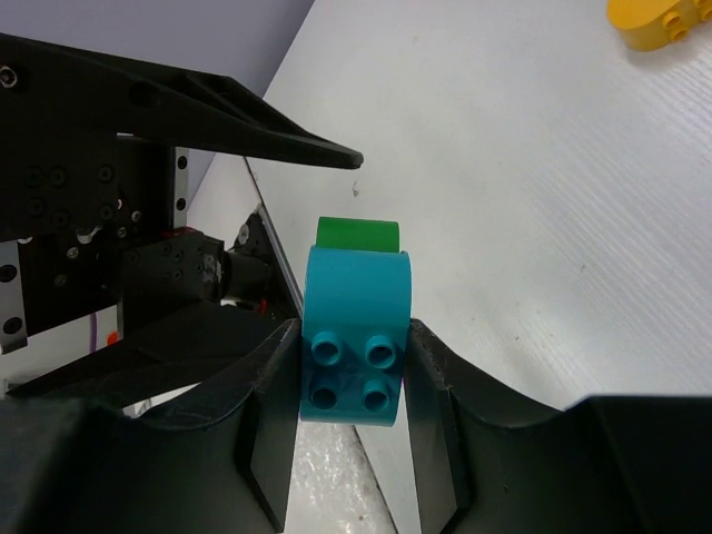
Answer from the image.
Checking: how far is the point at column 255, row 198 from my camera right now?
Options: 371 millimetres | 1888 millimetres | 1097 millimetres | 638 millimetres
638 millimetres
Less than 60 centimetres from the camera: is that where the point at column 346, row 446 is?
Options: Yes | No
Yes
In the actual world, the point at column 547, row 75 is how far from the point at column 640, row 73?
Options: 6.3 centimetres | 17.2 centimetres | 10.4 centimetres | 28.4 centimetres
6.3 centimetres
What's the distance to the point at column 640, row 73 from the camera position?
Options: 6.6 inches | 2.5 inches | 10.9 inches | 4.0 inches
10.9 inches
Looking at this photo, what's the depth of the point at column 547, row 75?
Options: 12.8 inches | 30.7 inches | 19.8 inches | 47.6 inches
12.8 inches
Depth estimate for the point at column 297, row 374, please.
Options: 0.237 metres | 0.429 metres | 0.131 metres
0.131 metres
